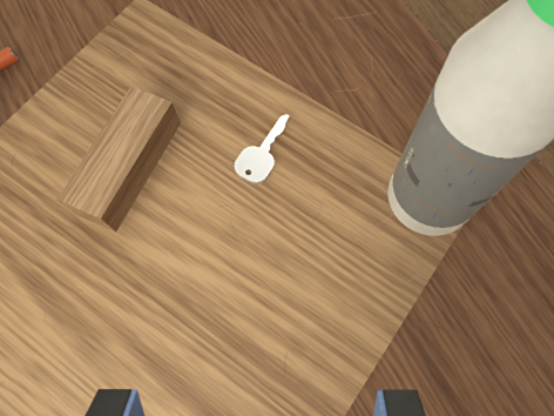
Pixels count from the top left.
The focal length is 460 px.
<question>Can you tell how far the block located at (x=121, y=159) is from the camera?</question>
<answer>271 mm</answer>
<question>Is it the bottle located at (x=514, y=81) or the key located at (x=259, y=156) that's closer to the camera?</question>
<answer>the bottle</answer>
<question>what is distance of the surface at (x=255, y=261) to the camera</question>
<answer>270 mm</answer>
